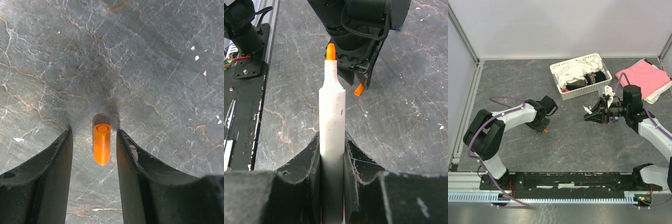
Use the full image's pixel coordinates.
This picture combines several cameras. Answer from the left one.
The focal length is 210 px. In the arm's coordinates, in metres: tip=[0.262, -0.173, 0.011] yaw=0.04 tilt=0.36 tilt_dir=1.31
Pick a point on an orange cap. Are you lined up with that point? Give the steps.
Orange cap: at (101, 144)
Where the gripper would land: (93, 135)
Error right in the picture ≈ 0.005 m
Error up in the picture ≈ -0.002 m
Picture right, in the arm's axes = (cos(yaw), sin(yaw)) = (cos(0.04), sin(0.04)) = (0.999, 0.040)
Picture up, in the arm's axes = (-sin(yaw), cos(yaw)) = (-0.040, 0.999)
Move = error right × picture right + error up × picture up = 0.005 × (0.999, 0.040) + (-0.002) × (-0.040, 0.999) = (0.005, -0.002) m
Target = tip + move = (0.262, -0.173) + (0.005, -0.002) = (0.267, -0.175) m
Distance to move = √(0.005² + (-0.002)²) = 0.005 m
Lined up (within 0.02 m)? 0.005 < 0.02, so yes
